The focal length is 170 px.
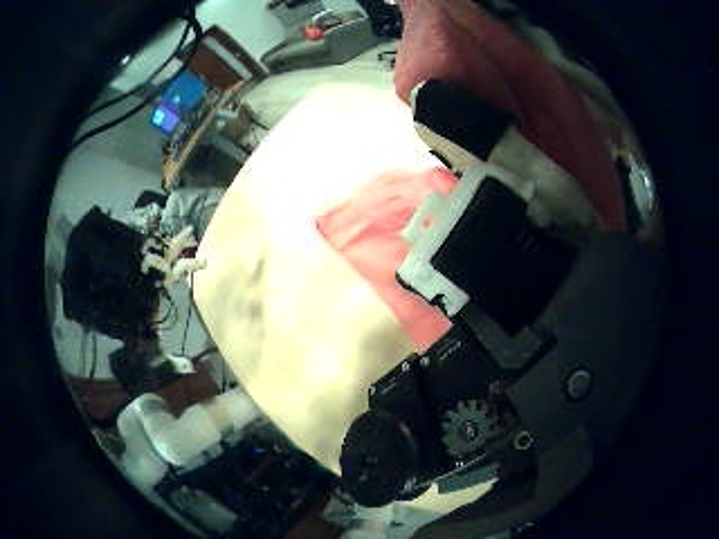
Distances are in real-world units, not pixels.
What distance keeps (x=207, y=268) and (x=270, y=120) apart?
7.622ft

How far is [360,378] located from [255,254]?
298 mm

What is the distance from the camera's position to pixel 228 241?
0.351 metres

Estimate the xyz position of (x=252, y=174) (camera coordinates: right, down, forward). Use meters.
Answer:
(-0.254, -0.229, 0.353)

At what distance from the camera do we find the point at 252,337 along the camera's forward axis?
0.978 feet

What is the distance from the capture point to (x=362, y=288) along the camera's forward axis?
0.788ft

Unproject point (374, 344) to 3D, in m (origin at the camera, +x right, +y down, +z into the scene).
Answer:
(0.029, 0.114, 0.227)

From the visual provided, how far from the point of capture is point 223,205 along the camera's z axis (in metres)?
0.381

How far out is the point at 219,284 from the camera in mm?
349

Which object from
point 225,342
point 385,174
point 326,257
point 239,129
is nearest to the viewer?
point 385,174

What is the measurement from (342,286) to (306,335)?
10.5 centimetres

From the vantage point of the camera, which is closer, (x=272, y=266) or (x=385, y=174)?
(x=385, y=174)

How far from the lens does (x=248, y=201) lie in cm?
34.2

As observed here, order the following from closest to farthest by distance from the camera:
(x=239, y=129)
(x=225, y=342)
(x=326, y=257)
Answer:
1. (x=326, y=257)
2. (x=225, y=342)
3. (x=239, y=129)

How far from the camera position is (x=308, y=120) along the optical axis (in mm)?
320

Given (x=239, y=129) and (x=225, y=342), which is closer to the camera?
(x=225, y=342)

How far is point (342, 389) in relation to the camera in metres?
0.233

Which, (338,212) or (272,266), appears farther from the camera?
(272,266)

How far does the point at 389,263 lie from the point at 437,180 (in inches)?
4.94

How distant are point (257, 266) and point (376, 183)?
0.266 metres

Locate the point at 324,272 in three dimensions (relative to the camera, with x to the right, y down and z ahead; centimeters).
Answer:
(-4.5, 1.2, 26.1)

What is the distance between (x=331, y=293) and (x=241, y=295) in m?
0.215

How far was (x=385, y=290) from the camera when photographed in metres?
0.200
